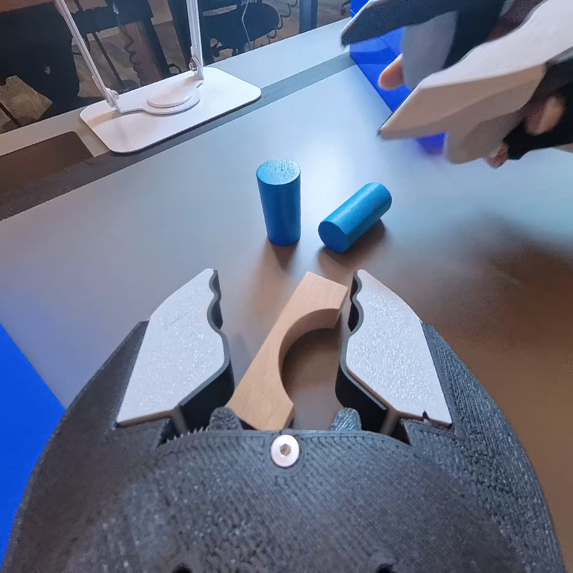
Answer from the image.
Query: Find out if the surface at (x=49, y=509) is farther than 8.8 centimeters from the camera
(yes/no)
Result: no
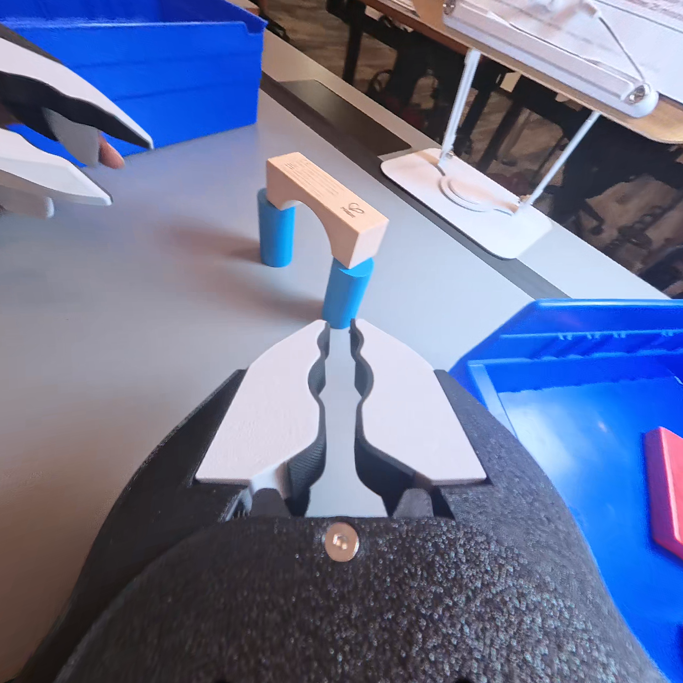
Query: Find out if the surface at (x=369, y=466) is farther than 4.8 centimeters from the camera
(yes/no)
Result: yes
